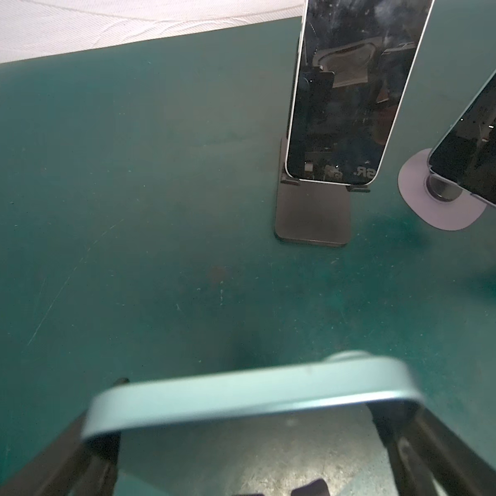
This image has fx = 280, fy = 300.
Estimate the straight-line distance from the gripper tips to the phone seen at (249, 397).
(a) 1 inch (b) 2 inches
(b) 2 inches
